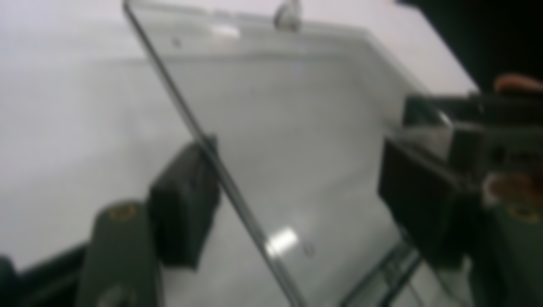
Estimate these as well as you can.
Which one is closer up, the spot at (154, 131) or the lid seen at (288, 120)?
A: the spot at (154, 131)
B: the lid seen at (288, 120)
A
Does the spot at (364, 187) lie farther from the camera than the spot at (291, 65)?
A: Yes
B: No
B
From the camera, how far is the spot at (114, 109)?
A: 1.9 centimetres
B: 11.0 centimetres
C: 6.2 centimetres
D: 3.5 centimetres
B
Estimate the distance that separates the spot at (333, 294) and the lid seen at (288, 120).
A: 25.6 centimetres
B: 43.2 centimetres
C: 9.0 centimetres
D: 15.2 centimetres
C
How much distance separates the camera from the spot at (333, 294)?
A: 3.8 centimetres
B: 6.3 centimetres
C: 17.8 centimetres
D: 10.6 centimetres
D
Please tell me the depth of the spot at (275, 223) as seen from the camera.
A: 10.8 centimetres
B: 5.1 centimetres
A
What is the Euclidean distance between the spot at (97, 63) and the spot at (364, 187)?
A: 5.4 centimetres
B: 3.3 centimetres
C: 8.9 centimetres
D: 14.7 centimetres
D
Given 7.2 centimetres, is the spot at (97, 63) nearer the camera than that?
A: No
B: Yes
A
